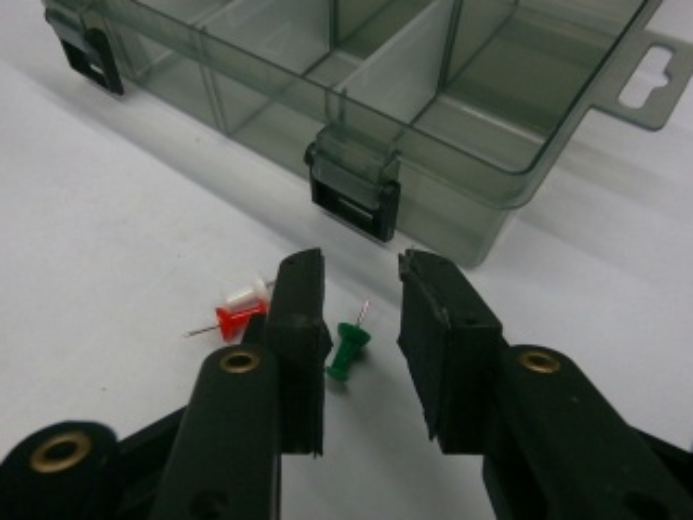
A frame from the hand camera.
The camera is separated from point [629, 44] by 13 centimeters.
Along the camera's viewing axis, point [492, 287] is 13 centimeters out.
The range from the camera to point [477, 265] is 13 centimeters.
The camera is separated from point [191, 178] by 15 centimeters.
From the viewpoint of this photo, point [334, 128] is 12 centimeters away.
